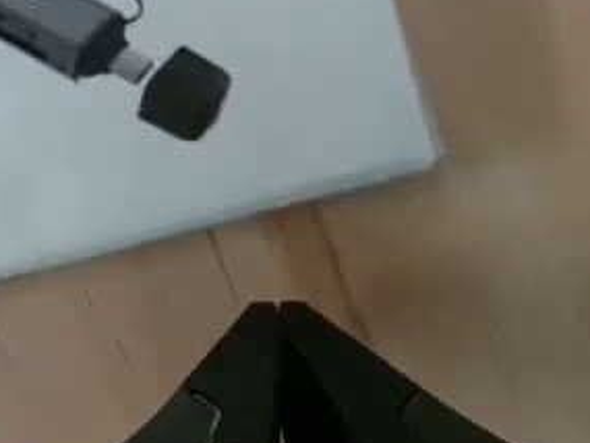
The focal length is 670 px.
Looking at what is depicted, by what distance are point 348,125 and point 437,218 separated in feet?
0.072

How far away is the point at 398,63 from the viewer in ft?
0.374

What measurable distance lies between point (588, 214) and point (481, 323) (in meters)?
0.025

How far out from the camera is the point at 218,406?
6.8 cm

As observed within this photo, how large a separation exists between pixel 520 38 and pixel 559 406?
6.1 cm

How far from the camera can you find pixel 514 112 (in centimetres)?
11.5

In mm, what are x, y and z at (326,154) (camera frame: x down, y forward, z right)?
(-12, 116, 5)

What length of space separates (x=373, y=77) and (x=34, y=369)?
0.083 meters

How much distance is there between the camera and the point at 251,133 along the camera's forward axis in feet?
0.383

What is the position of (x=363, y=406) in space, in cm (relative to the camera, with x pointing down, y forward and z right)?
(1.9, 7.1, 0.7)

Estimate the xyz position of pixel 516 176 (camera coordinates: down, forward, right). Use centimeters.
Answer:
(-0.7, 11.5, 3.6)

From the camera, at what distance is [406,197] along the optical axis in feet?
0.384

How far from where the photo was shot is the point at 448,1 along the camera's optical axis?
115mm

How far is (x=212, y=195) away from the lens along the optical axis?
0.386ft

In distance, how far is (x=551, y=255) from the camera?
4.53 inches

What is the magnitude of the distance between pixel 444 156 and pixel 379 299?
27mm

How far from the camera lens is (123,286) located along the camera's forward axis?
0.122m

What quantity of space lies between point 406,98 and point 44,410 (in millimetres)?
88
